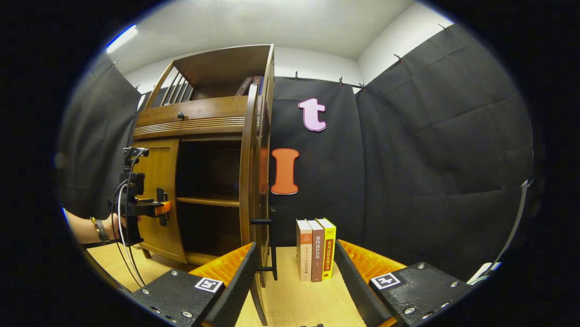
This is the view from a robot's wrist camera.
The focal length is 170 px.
The spot at (252,85) is at a depth of 20.4 cm.
Seen from the camera, the spot at (220,213) lies at a depth of 78.8 cm.
A string stretched from the spot at (252,85) to the spot at (220,213) would measure 80.1 cm.
